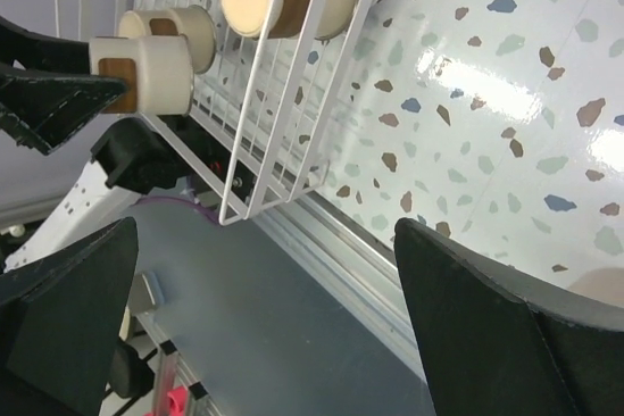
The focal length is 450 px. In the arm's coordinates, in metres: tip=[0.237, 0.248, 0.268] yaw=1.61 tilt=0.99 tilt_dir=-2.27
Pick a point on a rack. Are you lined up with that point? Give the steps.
Rack: pixel (266, 94)
Spot straight below the gripper: (542, 133)
Gap right in the image ≈ -0.290 m
Gap up in the image ≈ 0.004 m
Image right, in the arm's axes = (cos(yaw), sin(yaw)) = (cos(1.61), sin(1.61)) = (-0.039, 0.999)
Image up, in the arm's axes = (-sin(yaw), cos(yaw)) = (-0.999, -0.039)
Move = gap right · image right + gap up · image up = -0.290 · (-0.039, 0.999) + 0.004 · (-0.999, -0.039) = (0.007, -0.290) m
Goal = tip + move = (0.237, 0.248) + (0.007, -0.290) = (0.244, -0.042) m
Length of the move = √(0.007² + (-0.290)²) = 0.290 m
Lined up (within 0.02 m)? 0.290 ≥ 0.02, so no
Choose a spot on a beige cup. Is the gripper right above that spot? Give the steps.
Beige cup: pixel (190, 21)
Spot straight below the gripper: (542, 133)
Gap right in the image ≈ -0.328 m
Gap up in the image ≈ 0.084 m
Image right, in the arm's axes = (cos(yaw), sin(yaw)) = (cos(1.61), sin(1.61)) = (-0.039, 0.999)
Image up, in the arm's axes = (-sin(yaw), cos(yaw)) = (-0.999, -0.039)
Move = gap right · image right + gap up · image up = -0.328 · (-0.039, 0.999) + 0.084 · (-0.999, -0.039) = (-0.071, -0.331) m
Goal = tip + move = (0.237, 0.248) + (-0.071, -0.331) = (0.166, -0.083) m
Length of the move = √((-0.071)² + (-0.331)²) = 0.339 m
Lined up (within 0.02 m)? 0.339 ≥ 0.02, so no
